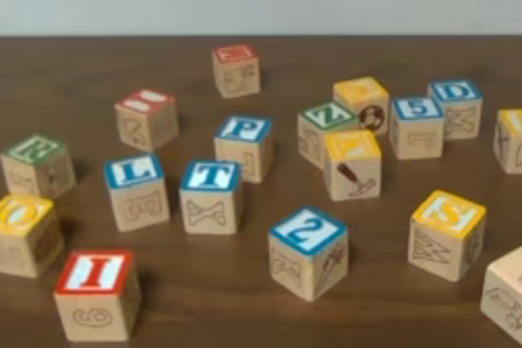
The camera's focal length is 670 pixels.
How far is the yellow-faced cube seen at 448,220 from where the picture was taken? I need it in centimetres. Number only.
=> 34.3
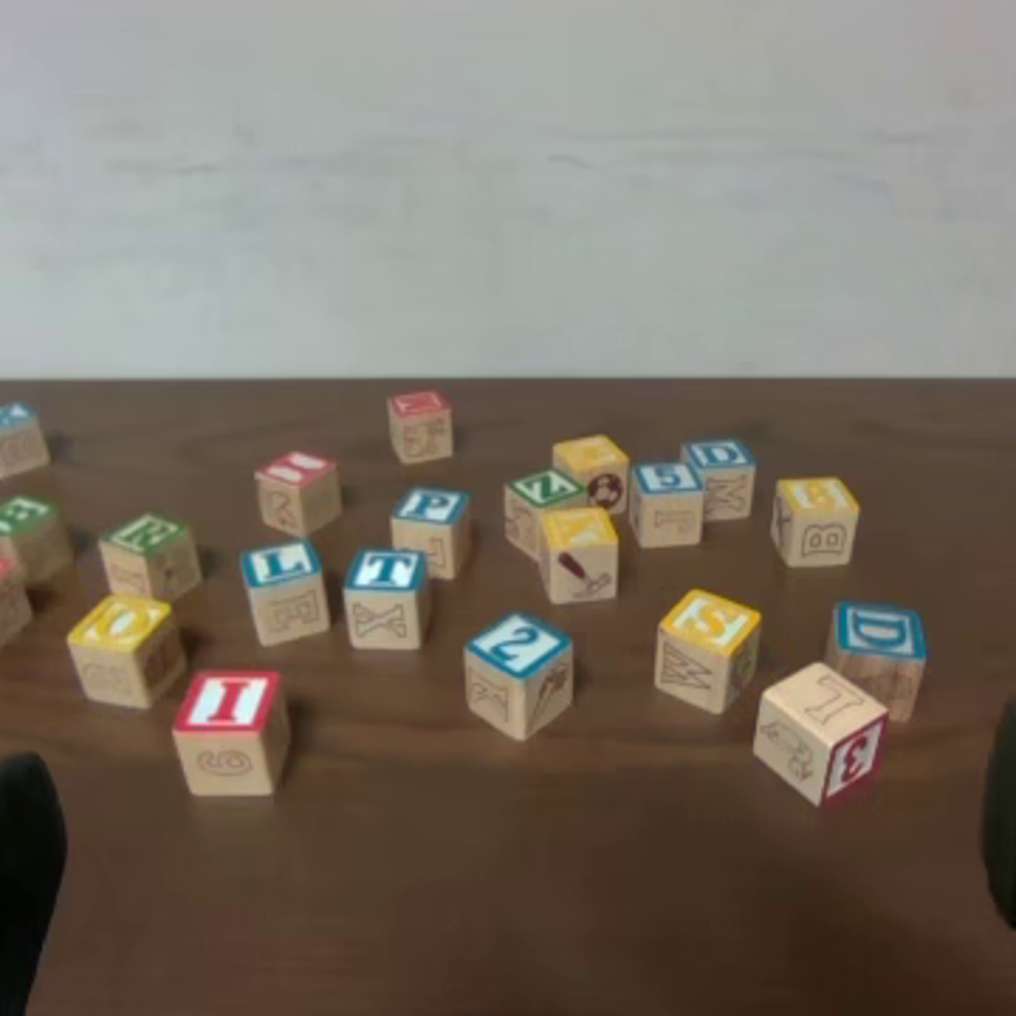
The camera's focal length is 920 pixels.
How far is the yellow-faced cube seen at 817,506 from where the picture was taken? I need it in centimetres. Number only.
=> 42.0
